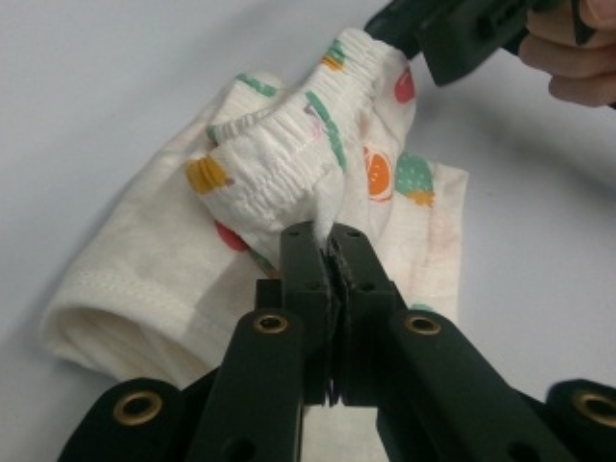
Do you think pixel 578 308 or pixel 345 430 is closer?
pixel 345 430

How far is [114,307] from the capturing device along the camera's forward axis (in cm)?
8.3

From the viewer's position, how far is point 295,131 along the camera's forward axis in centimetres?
10.4

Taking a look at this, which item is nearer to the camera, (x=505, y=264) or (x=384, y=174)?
(x=384, y=174)

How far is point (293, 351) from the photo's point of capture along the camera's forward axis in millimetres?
63

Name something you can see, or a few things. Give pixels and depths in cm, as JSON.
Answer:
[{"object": "raised waistband", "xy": [299, 153], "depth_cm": 10.3}]

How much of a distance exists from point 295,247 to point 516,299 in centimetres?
14.2

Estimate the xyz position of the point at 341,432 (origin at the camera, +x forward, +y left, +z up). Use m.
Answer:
(0.108, -0.009, -0.052)

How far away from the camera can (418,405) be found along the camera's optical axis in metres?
0.058

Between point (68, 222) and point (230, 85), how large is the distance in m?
0.101

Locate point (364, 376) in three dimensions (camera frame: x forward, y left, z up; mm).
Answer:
(79, -10, -27)

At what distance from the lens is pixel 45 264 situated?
0.125 meters

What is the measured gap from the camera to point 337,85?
0.134 meters

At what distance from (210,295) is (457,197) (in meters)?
0.162

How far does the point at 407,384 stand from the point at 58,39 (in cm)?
20.9

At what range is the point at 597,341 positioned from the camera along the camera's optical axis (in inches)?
7.74

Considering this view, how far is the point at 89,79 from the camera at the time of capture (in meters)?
0.176

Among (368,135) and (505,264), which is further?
(505,264)
